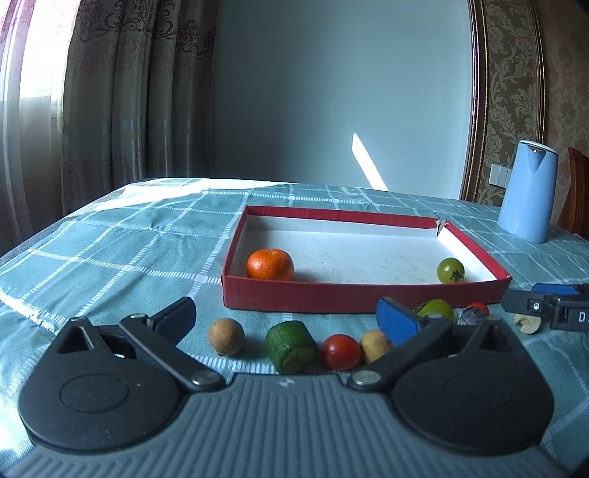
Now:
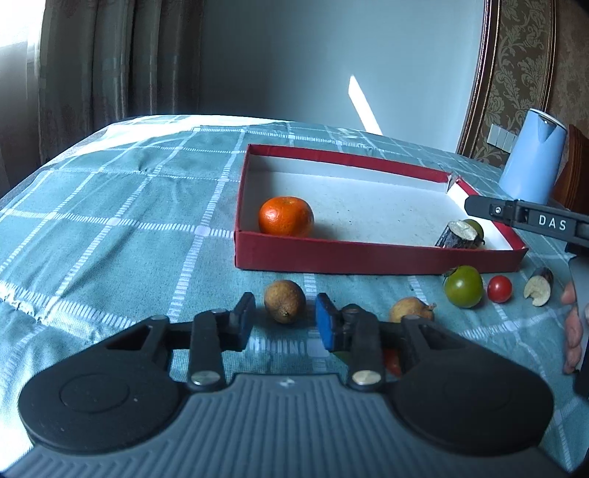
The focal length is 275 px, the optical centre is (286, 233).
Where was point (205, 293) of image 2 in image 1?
[197, 325]
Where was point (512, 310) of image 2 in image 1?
hidden
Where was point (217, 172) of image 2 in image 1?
[219, 231]
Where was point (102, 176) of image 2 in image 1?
[119, 230]
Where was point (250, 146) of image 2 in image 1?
[248, 208]
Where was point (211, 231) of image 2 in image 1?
[209, 278]
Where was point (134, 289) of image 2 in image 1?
hidden
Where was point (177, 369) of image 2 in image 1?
hidden
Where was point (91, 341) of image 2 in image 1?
hidden
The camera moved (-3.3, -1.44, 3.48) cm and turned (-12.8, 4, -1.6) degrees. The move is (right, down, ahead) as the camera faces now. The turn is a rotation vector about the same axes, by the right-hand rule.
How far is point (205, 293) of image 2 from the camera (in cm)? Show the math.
Same point in image 1: (197, 325)
Lens distortion: too large to triangulate
Depth ≈ 17.3 cm
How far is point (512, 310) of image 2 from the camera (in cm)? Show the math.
Same point in image 1: hidden, so can't triangulate
Depth ≈ 18.6 cm
